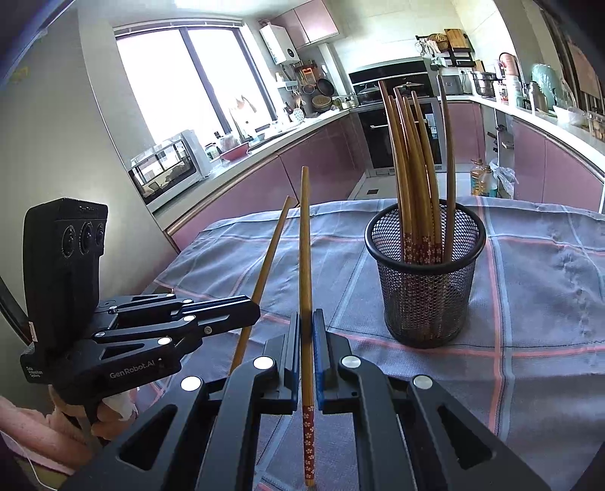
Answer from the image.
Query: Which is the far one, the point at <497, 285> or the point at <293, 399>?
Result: The point at <497, 285>.
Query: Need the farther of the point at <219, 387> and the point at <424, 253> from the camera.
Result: The point at <424, 253>.
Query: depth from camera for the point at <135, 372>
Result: Approx. 3.1 inches.
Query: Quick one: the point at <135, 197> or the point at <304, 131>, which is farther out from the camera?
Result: The point at <304, 131>.
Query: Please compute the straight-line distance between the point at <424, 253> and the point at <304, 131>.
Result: Approx. 55.6 inches.
